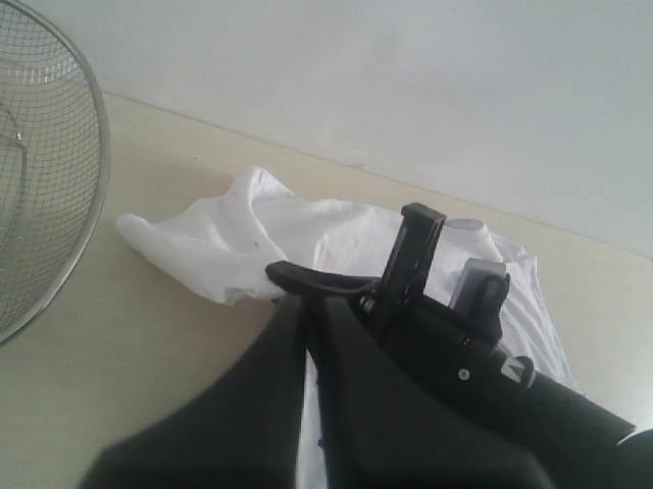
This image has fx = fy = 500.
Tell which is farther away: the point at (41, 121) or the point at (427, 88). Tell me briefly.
The point at (427, 88), by depth.
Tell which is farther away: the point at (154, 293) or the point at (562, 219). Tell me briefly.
The point at (562, 219), by depth.
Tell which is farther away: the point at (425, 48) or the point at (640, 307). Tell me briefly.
The point at (640, 307), by depth.
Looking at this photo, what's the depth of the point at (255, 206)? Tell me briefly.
About 18.9 inches from the camera.
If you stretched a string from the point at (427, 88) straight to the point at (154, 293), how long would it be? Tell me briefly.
Somewhere around 13.2 inches.
